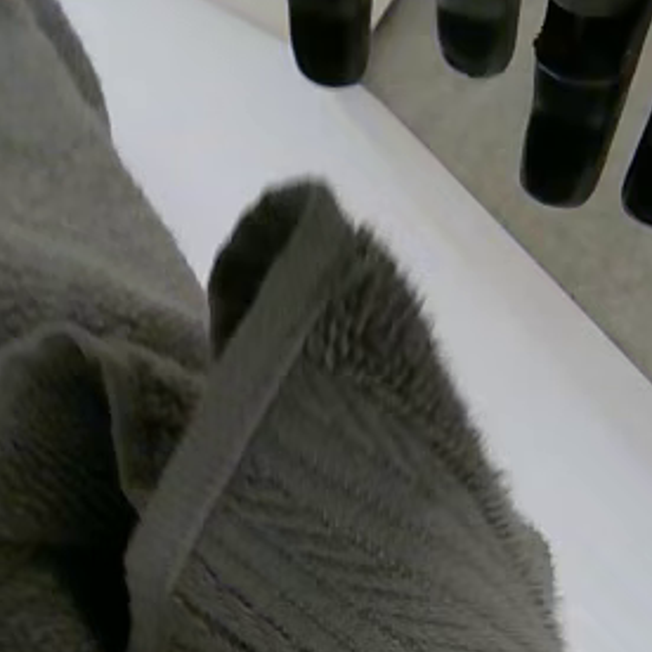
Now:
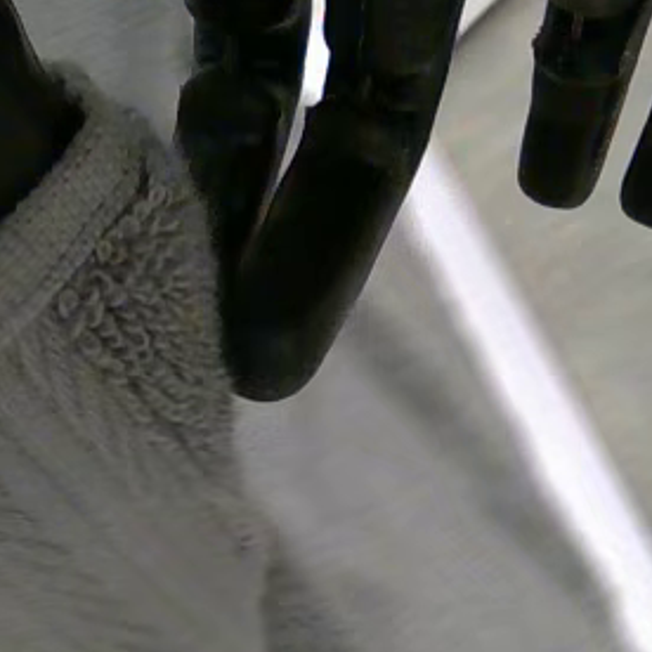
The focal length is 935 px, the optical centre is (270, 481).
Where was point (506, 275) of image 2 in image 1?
[520, 243]
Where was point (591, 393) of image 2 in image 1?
[648, 351]
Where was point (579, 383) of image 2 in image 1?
[633, 343]
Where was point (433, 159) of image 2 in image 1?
[405, 136]
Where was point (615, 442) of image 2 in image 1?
out of view
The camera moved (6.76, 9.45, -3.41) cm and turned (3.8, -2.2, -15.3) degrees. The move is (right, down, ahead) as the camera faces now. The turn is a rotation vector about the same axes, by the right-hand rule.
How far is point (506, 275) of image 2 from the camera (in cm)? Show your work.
Same point in image 1: (520, 243)
Lens distortion: small
Without the rotation = (520, 243) rotated by (-3.8, 2.2, 15.3) degrees = (601, 384)
Shift in y = 384 - 275 = 109 px
Pixels from centre = 384 - 481 = -97 px
Depth = (focal length * move down - pixels from centre * move ahead) / shift = (935 * 9.45 - (-97) * (-3.41)) / 109 = (8835.75 - 330.77) / 109 = 8504.98 / 109 = 78.0 cm
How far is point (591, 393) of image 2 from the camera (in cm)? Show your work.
Same point in image 1: (648, 351)
Lens distortion: small
Without the rotation = (648, 351) rotated by (-3.8, 2.2, 15.3) degrees = (702, 522)
Shift in y = 522 - 393 = 129 px
Pixels from centre = 522 - 481 = 41 px
Depth = (focal length * move down - pixels from centre * move ahead) / shift = (935 * 9.45 - 41 * (-3.41)) / 129 = (8835.75 - (-139.81)) / 129 = 8975.56 / 129 = 69.6 cm
